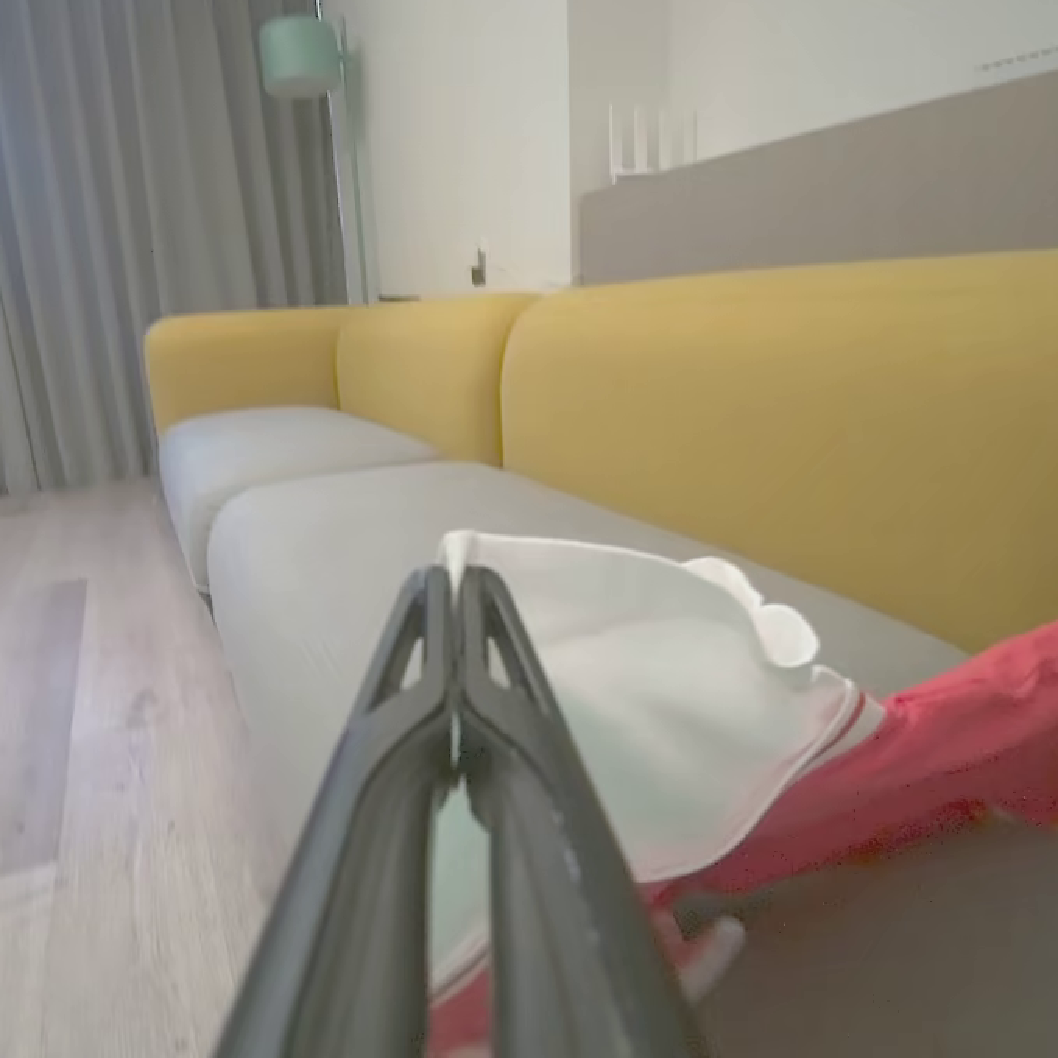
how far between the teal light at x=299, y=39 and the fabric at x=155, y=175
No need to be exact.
0.8 m.
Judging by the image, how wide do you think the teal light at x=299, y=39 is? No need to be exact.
0.3 m.
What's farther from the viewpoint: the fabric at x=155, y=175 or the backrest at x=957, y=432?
The fabric.
